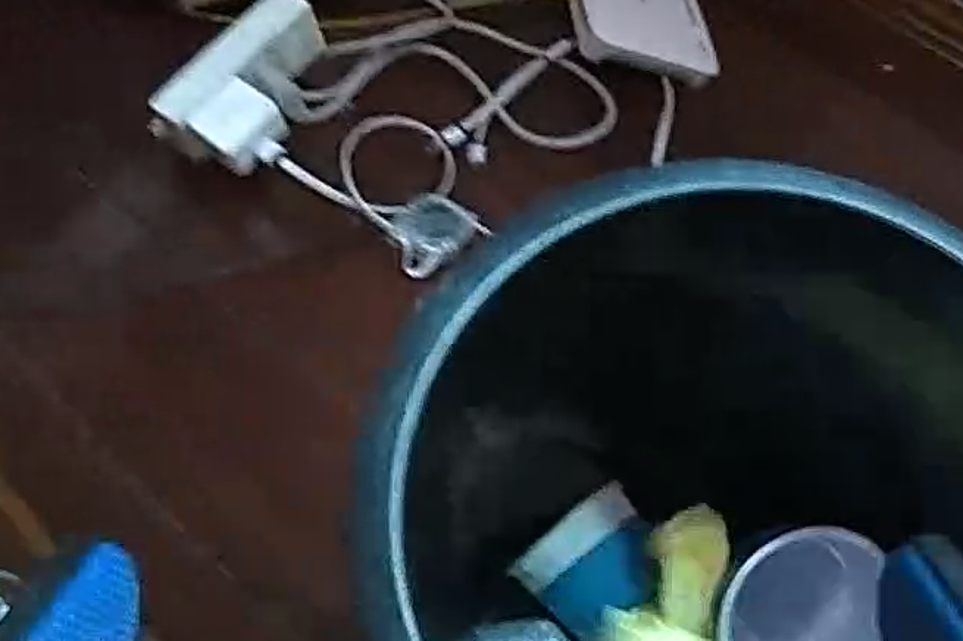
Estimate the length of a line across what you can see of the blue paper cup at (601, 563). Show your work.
True size ≈ 6.1 cm
Opposite edges: (549, 611), (645, 524)
Size in the image = √((645 - 549)² + (611 - 524)²) = 130 px
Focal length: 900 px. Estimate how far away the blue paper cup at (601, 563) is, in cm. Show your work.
Distance from the camera = focal length · true size / size in the image = 900 · 6.1 / 130 = 42.2 cm
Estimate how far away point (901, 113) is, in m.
0.69
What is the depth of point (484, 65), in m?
0.67
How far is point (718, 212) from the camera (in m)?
0.30
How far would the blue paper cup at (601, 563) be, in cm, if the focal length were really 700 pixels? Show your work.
Distance from the camera = focal length · true size / size in the image = 700 · 6.1 / 130 = 32.8 cm
